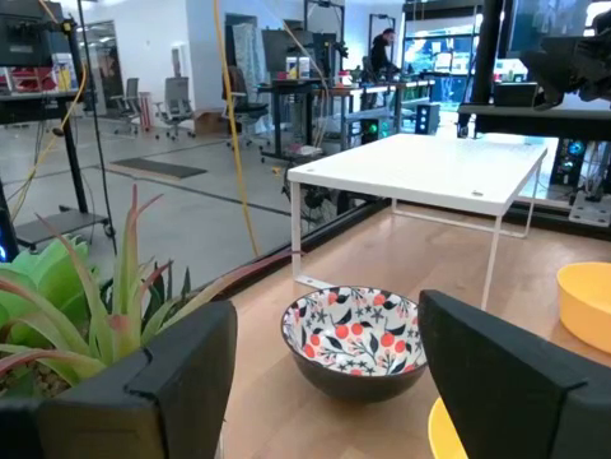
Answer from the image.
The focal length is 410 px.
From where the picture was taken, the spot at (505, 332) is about 0.08 m away.
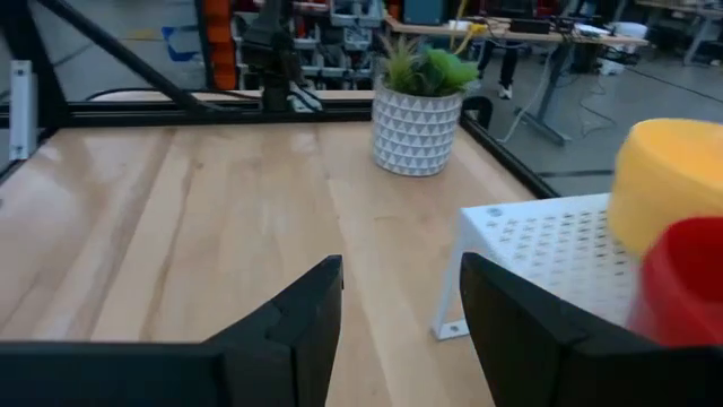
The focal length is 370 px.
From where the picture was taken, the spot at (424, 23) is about 2.14 m away.
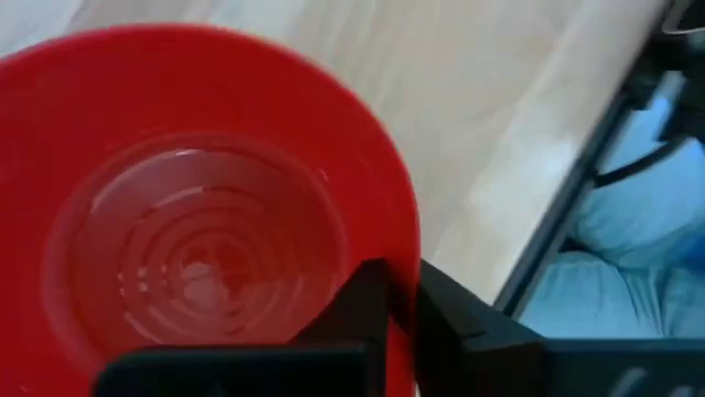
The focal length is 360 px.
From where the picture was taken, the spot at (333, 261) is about 0.12 m away.
